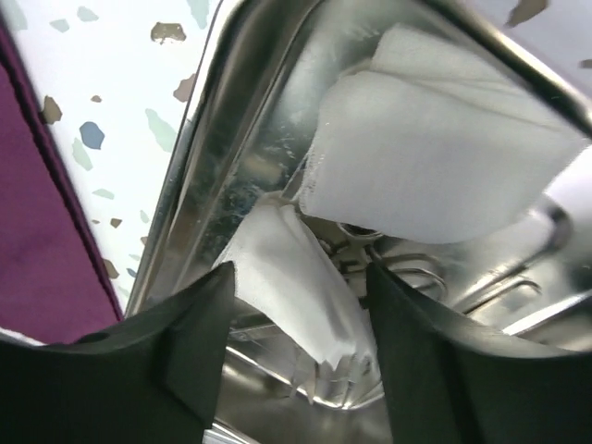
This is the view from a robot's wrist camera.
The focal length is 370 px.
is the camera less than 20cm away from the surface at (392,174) Yes
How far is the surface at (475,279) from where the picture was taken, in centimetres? About 14.9cm from the camera.
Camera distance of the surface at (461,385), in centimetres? It's 6.2cm away.
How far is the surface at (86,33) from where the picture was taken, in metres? The depth is 0.135m.
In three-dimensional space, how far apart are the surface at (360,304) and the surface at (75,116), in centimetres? Around 15.3cm, point to point.
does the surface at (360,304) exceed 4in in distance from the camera Yes
